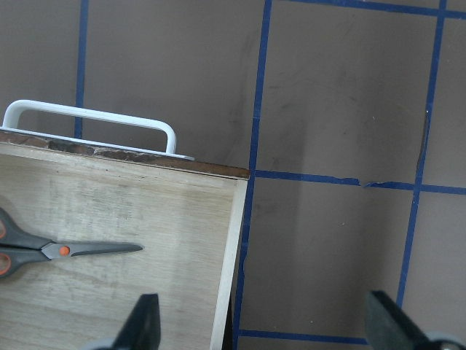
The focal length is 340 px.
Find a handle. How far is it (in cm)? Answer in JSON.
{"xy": [13, 112], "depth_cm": 32.8}
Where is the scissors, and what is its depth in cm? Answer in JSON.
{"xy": [22, 248], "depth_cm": 33.7}
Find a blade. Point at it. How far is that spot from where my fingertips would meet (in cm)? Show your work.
Where the fingertips would meet: at (259, 299), depth ≈ 16.0 cm
Blade: at (54, 251), depth ≈ 33.9 cm
Ahead = object depth - fingertip depth = 33.9 - 16.0 = 17.9 cm
Right of the fingertips ≈ -19.5 cm
Down from the fingertips ≈ 1.9 cm
Total distance = √(ahead² + right² + down²) = √(17.9² + (-19.5)² + 1.9²) = 26.5 cm
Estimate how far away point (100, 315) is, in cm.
34.7
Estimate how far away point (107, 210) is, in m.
0.350
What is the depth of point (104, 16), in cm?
45.2
